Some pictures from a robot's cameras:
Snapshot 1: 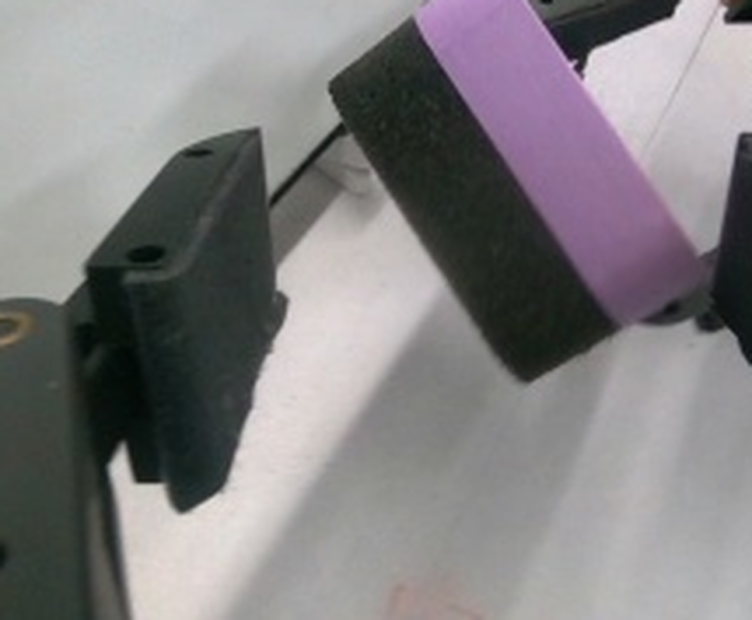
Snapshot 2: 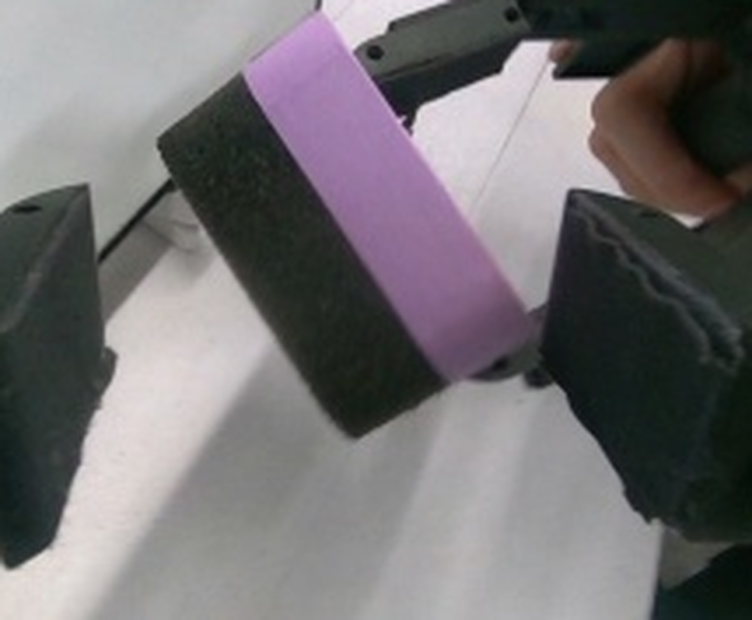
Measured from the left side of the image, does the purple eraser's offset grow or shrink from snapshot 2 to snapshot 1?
Grow.

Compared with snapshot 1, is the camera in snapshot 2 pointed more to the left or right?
Right.

